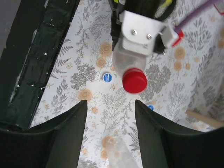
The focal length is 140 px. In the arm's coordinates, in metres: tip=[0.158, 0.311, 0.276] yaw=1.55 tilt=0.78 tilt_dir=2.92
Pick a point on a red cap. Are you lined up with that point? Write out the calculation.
Red cap: pixel (134, 80)
Where the gripper would land, going straight down: (95, 82)
Error right in the image ≈ 0.036 m
Error up in the image ≈ 0.023 m
Image right, in the arm's axes = (cos(yaw), sin(yaw)) = (cos(1.55), sin(1.55)) = (0.021, 1.000)
Image up, in the arm's axes = (-sin(yaw), cos(yaw)) = (-1.000, 0.021)
Move = error right × image right + error up × image up = 0.036 × (0.021, 1.000) + 0.023 × (-1.000, 0.021) = (-0.022, 0.036) m
Target = tip + move = (0.158, 0.311) + (-0.022, 0.036) = (0.136, 0.347) m
Distance to move = √((-0.022)² + 0.036²) = 0.042 m
Lined up (within 0.02 m)? 0.042 ≥ 0.02, so no
